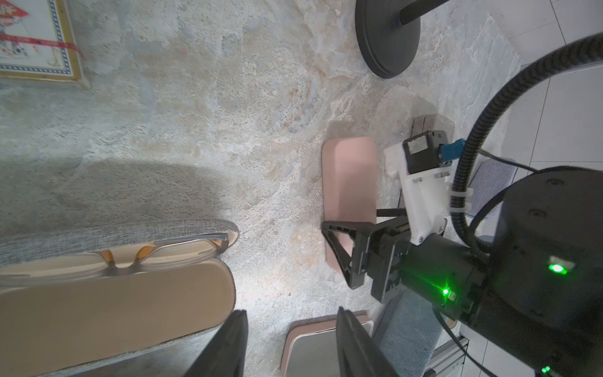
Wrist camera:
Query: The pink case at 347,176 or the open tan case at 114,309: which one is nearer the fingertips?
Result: Should be the open tan case.
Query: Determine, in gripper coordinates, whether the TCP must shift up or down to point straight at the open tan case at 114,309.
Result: It's down.
